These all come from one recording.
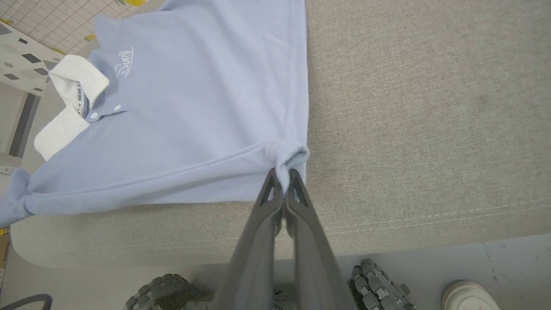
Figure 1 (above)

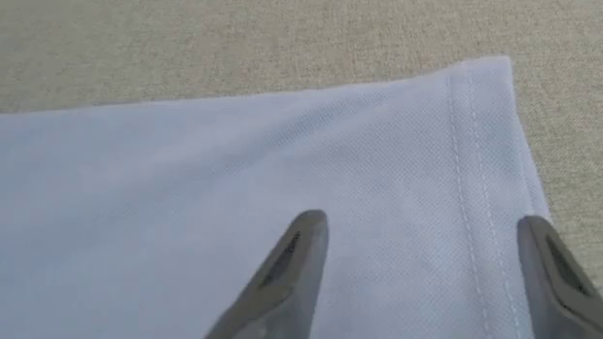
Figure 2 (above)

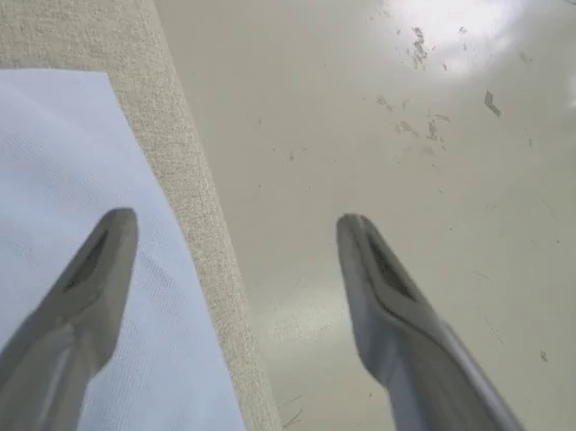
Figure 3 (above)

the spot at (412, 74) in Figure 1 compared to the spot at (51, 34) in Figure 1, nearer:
spot at (412, 74) in Figure 1
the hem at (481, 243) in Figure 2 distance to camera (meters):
0.112
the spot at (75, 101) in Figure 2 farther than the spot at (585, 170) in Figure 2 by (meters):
0.068
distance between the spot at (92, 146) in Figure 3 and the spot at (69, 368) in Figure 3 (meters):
0.128
